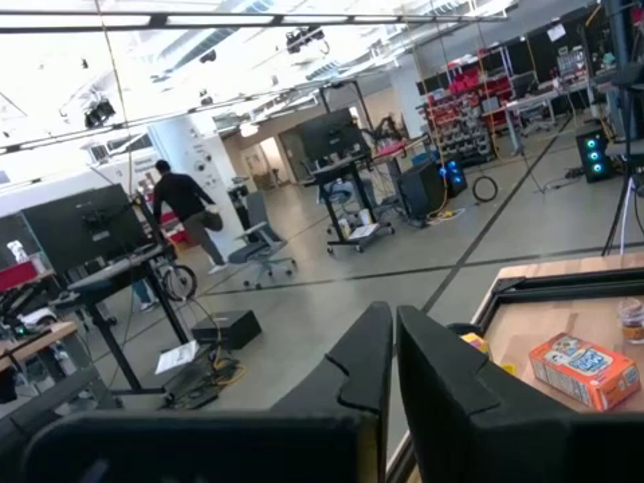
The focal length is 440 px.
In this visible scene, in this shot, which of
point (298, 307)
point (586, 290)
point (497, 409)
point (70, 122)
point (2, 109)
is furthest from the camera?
point (70, 122)

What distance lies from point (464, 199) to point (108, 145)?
3760mm

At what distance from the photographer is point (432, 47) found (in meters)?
4.692

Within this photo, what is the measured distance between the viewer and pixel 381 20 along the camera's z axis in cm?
468.4

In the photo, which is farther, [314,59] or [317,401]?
[314,59]

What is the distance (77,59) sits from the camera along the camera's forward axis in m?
4.257

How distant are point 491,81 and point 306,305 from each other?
3.184 m

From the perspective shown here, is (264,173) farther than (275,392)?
Yes

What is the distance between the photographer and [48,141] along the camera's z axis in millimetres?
4602

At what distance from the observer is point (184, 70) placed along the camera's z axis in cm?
491.2

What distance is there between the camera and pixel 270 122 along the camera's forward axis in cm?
524.1

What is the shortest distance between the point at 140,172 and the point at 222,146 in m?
0.932

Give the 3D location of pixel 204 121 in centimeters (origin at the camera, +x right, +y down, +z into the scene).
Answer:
(-133.5, -137.6, 509.1)

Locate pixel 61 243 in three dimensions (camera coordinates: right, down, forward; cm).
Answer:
(-123.9, 1.0, 215.0)

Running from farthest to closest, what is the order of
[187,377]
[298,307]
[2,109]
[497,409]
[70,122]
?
[70,122], [2,109], [298,307], [187,377], [497,409]

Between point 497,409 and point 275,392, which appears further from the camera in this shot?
point 275,392

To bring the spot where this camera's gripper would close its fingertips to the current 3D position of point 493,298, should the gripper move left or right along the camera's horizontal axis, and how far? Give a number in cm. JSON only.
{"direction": "right", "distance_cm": 28.0}

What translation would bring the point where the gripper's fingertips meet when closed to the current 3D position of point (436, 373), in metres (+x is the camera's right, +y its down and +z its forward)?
(0.001, 0.002, -0.038)

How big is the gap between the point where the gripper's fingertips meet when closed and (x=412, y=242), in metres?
3.448

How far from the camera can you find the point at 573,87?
3925 millimetres

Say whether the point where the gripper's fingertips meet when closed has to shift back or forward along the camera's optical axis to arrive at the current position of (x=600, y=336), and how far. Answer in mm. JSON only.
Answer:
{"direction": "forward", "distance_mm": 441}

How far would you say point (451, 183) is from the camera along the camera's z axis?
4302mm

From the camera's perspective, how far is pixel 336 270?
3.629 metres

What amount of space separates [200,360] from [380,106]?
336.8cm

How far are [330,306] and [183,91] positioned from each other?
10.713ft

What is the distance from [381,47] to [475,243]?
9.417ft

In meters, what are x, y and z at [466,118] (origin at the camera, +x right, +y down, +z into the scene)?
(1.584, -1.345, 4.663)
